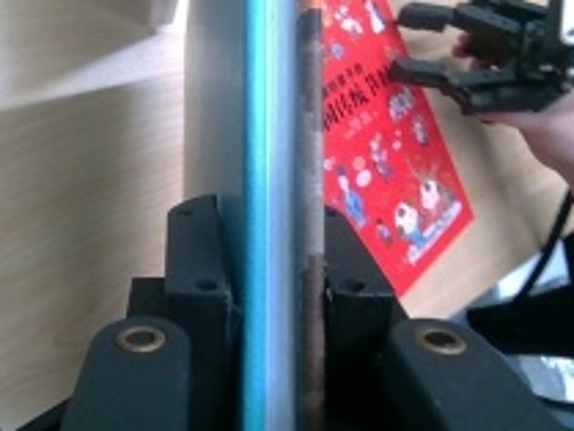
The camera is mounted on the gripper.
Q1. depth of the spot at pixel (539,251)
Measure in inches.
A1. Roughly 26.0 in from the viewpoint.

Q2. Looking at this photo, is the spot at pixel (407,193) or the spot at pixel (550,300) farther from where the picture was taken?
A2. Probably the spot at pixel (550,300).

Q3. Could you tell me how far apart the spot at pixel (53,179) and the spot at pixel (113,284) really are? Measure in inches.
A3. Around 2.7 in.

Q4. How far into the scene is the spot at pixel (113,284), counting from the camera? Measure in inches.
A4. Somewhere near 13.3 in.

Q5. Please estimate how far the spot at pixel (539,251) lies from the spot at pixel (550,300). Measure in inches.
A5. approx 2.2 in

